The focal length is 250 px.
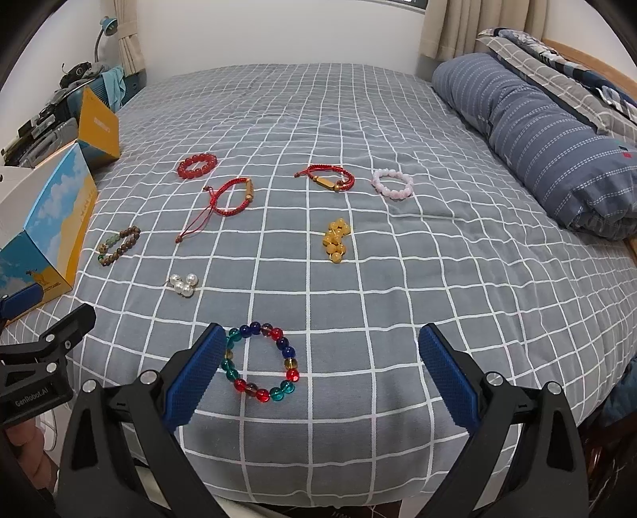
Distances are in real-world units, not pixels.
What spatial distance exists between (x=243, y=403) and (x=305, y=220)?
0.642ft

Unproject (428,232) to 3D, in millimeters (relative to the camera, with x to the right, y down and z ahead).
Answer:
(124, -33, 276)

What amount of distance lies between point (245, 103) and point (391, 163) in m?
0.524

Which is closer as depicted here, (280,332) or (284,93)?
(280,332)

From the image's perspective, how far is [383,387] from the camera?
0.548ft

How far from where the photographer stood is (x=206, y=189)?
0.982 ft

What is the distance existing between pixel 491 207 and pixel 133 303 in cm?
48.8

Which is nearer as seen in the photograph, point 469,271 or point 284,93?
point 469,271

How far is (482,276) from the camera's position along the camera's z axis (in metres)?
0.238

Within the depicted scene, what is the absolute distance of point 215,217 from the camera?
26.7cm

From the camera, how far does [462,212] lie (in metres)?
0.303

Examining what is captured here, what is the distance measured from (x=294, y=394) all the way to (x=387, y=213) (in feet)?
0.745

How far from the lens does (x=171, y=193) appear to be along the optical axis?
0.297 m

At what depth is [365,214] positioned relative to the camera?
28.7cm

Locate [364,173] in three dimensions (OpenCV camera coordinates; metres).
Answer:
(0.058, -0.128, 0.348)

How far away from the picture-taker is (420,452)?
13.1 cm

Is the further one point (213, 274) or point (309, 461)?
point (213, 274)
